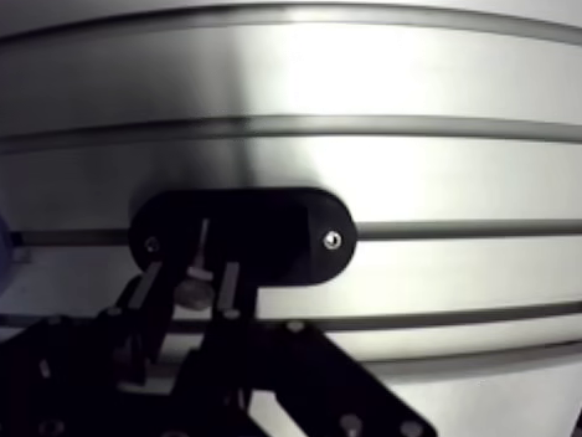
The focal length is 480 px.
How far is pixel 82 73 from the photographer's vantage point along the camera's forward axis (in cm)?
19.5

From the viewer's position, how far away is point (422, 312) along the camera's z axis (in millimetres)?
235

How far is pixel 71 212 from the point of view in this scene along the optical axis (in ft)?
0.707

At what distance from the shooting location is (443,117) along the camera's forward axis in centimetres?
21.0

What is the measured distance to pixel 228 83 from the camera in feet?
0.652

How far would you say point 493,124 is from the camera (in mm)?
212

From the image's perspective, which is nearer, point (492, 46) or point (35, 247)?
point (492, 46)

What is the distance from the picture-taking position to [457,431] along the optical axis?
24.8 cm

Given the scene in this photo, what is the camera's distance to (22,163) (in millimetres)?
207

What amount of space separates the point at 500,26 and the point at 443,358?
176 mm

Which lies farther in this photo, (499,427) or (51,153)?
(499,427)

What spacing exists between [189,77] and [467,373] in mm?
206

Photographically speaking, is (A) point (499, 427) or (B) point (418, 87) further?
(A) point (499, 427)

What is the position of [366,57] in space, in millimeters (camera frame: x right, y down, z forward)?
(33, -70, 196)

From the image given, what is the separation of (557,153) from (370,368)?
0.150 metres

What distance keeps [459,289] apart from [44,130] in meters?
0.221

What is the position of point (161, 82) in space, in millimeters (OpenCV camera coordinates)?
(-56, -60, 198)

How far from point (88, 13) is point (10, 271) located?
0.465 ft

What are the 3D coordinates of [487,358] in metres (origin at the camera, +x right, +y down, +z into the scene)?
(0.111, 0.078, 0.244)

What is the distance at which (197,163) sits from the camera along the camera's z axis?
20.9 cm

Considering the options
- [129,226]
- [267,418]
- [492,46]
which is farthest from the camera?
[267,418]

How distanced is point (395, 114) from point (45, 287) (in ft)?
0.649

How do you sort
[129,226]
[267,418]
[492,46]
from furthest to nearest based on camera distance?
[267,418]
[129,226]
[492,46]
